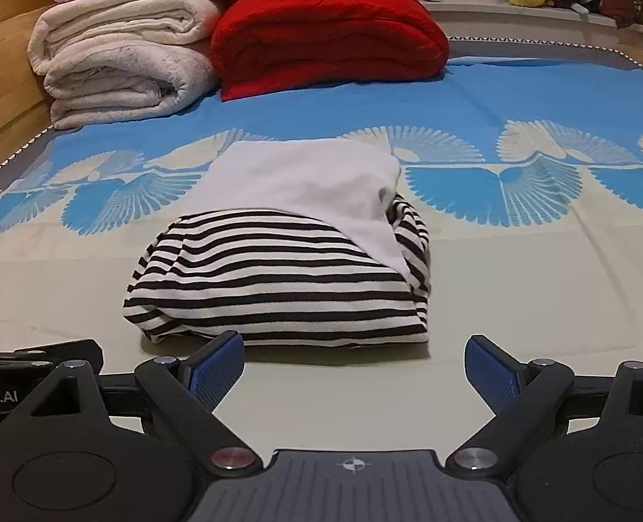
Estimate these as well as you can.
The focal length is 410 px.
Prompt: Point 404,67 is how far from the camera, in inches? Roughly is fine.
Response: 35 inches

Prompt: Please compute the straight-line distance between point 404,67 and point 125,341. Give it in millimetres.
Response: 844 millimetres

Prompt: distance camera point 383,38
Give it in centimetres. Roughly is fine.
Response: 84 centimetres

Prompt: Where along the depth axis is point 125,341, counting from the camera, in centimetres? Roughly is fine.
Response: 39 centimetres

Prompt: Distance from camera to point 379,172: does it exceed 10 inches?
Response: yes

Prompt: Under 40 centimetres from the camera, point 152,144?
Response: no

